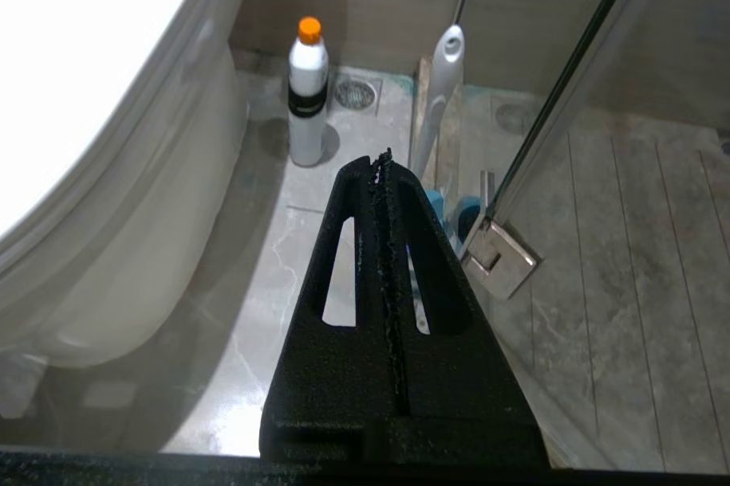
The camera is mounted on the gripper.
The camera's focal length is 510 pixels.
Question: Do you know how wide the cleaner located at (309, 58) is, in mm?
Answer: About 57 mm.

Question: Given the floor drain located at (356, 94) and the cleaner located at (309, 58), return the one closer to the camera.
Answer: The cleaner.

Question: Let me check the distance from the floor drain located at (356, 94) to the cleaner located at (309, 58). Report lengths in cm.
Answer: About 25.6 cm.

